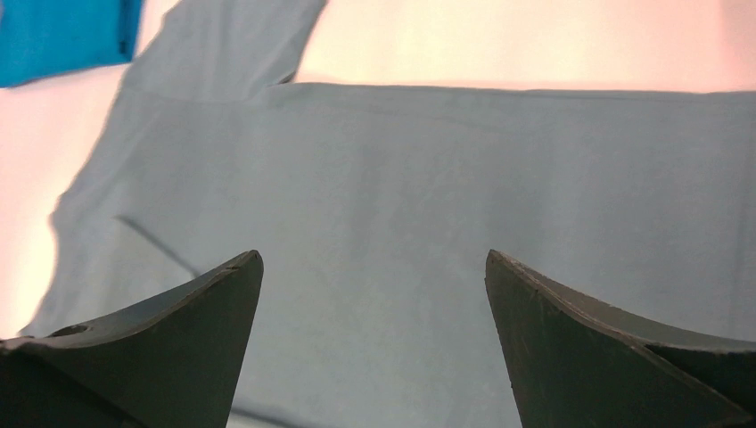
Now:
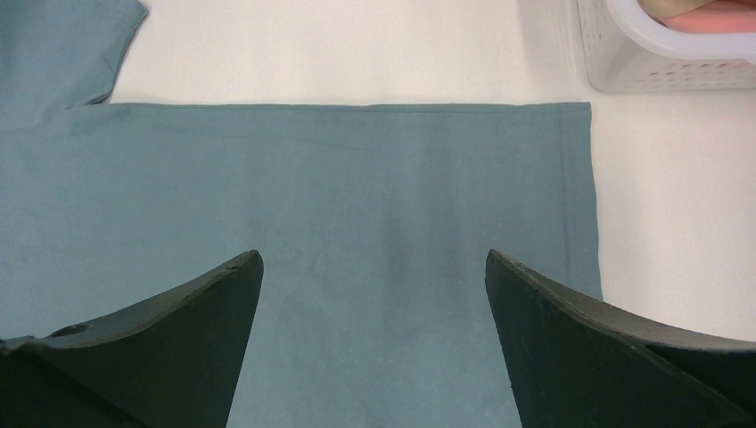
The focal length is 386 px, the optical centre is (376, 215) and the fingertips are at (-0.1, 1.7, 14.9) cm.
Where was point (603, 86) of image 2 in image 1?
out of view
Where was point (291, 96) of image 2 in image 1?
[451, 79]
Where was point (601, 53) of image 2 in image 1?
out of view
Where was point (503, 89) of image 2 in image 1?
[684, 76]
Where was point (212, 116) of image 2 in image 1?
[378, 95]
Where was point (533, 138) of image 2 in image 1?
[714, 131]
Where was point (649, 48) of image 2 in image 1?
out of view
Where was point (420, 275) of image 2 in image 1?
[560, 261]
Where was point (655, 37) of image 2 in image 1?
out of view
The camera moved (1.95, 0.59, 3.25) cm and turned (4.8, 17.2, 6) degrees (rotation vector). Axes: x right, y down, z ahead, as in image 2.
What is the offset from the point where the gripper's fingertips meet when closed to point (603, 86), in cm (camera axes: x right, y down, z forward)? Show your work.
In image 1: out of view, so can't triangulate
Estimated depth ≈ 28.7 cm
Right of the camera ≈ 17.1 cm
Down from the camera ≈ -9.7 cm
From the fingertips = (right, down, depth) − fingertips = (17.1, -9.7, 28.7) − (-0.1, 1.7, 14.9) = (17.2, -11.4, 13.8) cm
Between the fingers? no
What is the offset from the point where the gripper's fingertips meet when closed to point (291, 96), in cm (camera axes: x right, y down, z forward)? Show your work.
In image 1: (451, 79)
Lens distortion: small
Without the rotation = (451, 79) rotated by (-4.8, -17.2, -6) degrees = (321, 115)
Disparity in x = 321 − 291 = 30 px
Pixels from centre = 321 − 376 = -55 px
Depth = (focal length × move right − pixels from centre × move ahead) ÷ disparity = (386 × 1.95 − (-55) × 3.25) ÷ 30 = (752.7 − (-178.75)) ÷ 30 = 931.45 ÷ 30 = 31.0 cm
Right of the camera = (x − centre x) × depth ÷ focal length = (291 − 376) × 31.0 ÷ 386 = -6.8 cm
Down from the camera = (y − centre y) × depth ÷ focal length = (96 − 215) × 31.0 ÷ 386 = -9.6 cm
From the fingertips = (right, down, depth) − fingertips = (-6.8, -9.6, 31.0) − (-0.1, 1.7, 14.9) = (-6.7, -11.3, 16.1) cm
Between the fingers? no
